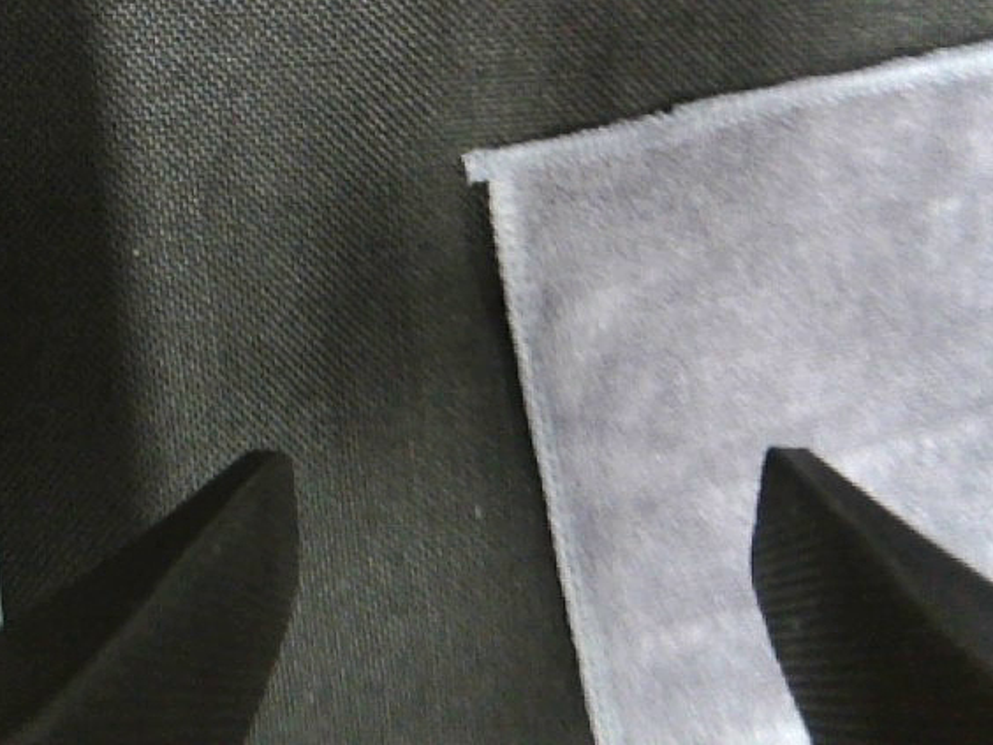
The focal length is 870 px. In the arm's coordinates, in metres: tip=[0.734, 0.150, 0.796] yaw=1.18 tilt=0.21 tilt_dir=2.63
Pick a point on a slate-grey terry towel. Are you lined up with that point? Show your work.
Slate-grey terry towel: at (838, 265)
Spot straight below the gripper: (511, 386)
Error right in the picture: about 0.068 m
Error up in the picture: about 0.027 m
Picture right, in the arm's axes = (cos(yaw), sin(yaw)) = (cos(1.18), sin(1.18)) = (0.381, 0.925)
Picture up, in the arm's axes = (-sin(yaw), cos(yaw)) = (-0.925, 0.381)
Move = error right * picture right + error up * picture up = 0.068 * (0.381, 0.925) + 0.027 * (-0.925, 0.381) = (0.001, 0.073) m
Goal = tip + move = (0.734, 0.150) + (0.001, 0.073) = (0.735, 0.223) m
Length of the move = sqrt(0.001^2 + 0.073^2) = 0.073 m
Lined up (within 0.02 m)? 0.073 >= 0.02, so no
